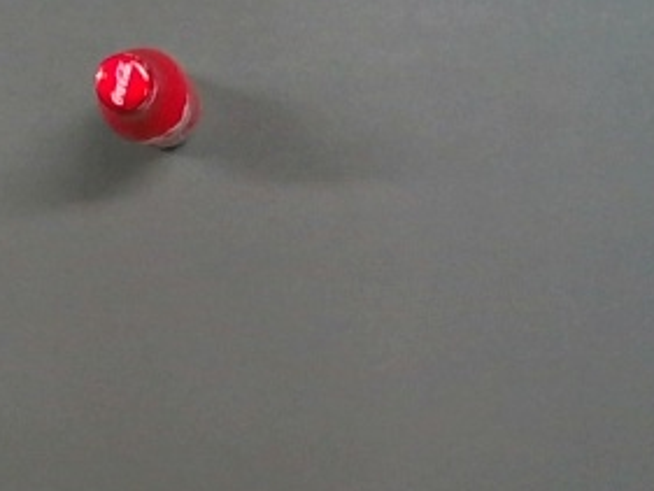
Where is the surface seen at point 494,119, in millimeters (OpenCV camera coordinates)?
(115, -86, 650)

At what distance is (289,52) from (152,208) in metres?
0.143

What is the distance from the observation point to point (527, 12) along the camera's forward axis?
25.57 inches

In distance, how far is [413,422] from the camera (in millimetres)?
655

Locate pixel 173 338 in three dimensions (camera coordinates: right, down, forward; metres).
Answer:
(-0.110, 0.067, 0.631)

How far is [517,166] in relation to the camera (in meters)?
0.654

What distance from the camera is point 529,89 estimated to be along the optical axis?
25.68 inches

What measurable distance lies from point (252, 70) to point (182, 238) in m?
0.125

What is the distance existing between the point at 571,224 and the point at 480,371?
0.402ft

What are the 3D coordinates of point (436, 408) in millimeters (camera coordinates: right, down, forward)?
(79, 119, 656)

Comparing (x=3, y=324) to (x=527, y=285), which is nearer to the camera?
(x=3, y=324)

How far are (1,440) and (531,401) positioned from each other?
38.8 centimetres

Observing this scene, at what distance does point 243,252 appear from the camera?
63.4 centimetres

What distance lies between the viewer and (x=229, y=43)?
24.66 inches

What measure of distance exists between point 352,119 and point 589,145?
16.9 centimetres

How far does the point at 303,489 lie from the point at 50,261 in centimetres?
24.7

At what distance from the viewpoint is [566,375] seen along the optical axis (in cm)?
66.6

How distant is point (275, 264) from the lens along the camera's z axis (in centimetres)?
63.8

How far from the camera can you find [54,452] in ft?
2.051
